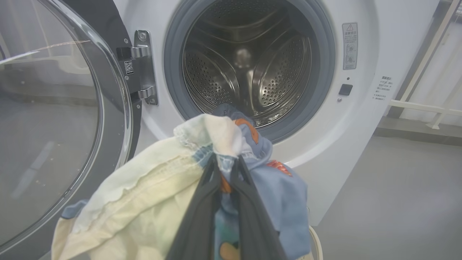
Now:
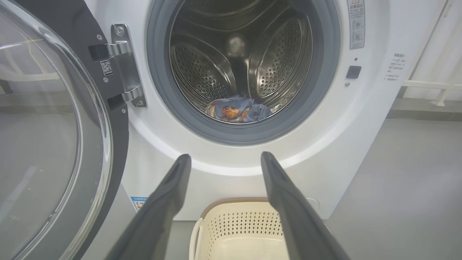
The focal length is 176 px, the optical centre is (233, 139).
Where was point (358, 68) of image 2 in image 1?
[350, 86]
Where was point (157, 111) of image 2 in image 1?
[166, 109]
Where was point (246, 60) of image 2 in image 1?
[251, 70]
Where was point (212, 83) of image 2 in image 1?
[217, 89]
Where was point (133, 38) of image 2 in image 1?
[153, 44]
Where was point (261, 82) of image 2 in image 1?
[263, 92]
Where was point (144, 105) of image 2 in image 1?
[156, 103]
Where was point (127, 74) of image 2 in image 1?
[145, 74]
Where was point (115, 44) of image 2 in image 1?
[138, 48]
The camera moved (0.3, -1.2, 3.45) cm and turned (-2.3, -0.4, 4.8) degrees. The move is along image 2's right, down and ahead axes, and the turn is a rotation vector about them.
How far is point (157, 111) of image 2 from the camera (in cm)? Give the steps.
Match in image 1: (166, 109)
Lens distortion: small
Corrected for the turn = (166, 109) rotated by (2.3, 0.4, -4.8) degrees = (164, 107)
Disparity in x = 164 - 157 = 7 px, too small to triangulate
Depth by eye ≈ 35.5 cm
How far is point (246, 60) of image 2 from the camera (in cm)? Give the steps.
Match in image 1: (251, 70)
Lens distortion: small
Corrected for the turn = (251, 70) rotated by (2.3, 0.4, -4.8) degrees = (246, 60)
Disparity in x = 246 - 246 = 0 px, too small to triangulate
Depth by eye ≈ 63.6 cm
